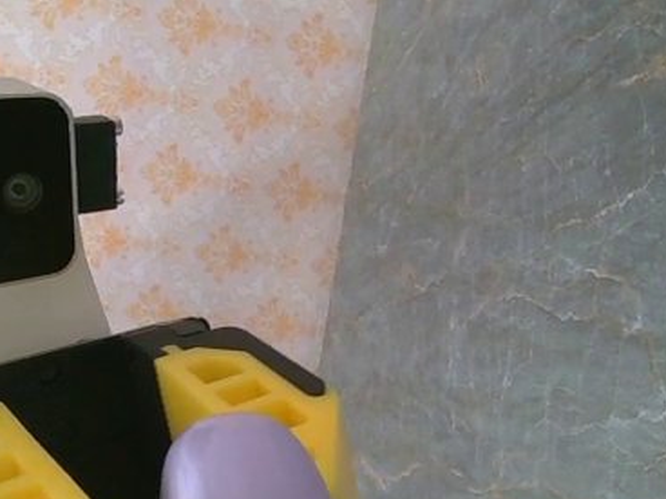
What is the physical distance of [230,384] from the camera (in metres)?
0.143

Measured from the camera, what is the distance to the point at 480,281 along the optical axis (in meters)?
0.401

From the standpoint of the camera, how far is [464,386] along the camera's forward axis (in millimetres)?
402

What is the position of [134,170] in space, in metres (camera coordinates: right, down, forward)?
(-0.193, -0.076, 0.682)

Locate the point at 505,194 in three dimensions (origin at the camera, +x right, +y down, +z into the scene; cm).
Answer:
(9.1, -2.9, 38.9)

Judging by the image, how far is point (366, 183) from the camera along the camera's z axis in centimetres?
60.7

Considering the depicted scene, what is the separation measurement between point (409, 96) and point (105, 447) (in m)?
0.421

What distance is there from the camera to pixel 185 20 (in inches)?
26.58

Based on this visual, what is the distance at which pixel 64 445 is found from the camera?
15.8 cm

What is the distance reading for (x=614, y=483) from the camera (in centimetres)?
27.8

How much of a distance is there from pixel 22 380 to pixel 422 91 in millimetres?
411

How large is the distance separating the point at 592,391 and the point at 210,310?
0.487 metres

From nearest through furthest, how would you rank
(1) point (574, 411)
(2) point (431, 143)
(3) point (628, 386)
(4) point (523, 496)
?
(3) point (628, 386) → (1) point (574, 411) → (4) point (523, 496) → (2) point (431, 143)

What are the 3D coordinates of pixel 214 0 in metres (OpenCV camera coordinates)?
(-0.113, -0.233, 0.679)

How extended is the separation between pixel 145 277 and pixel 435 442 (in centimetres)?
38.4

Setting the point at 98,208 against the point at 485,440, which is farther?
the point at 485,440

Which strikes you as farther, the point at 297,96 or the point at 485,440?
the point at 297,96

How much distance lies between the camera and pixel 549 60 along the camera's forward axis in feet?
1.203

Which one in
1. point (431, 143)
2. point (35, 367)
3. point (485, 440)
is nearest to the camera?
point (35, 367)

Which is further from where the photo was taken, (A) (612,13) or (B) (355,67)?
(B) (355,67)

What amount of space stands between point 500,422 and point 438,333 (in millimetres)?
91

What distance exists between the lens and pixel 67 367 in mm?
159

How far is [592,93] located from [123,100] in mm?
469
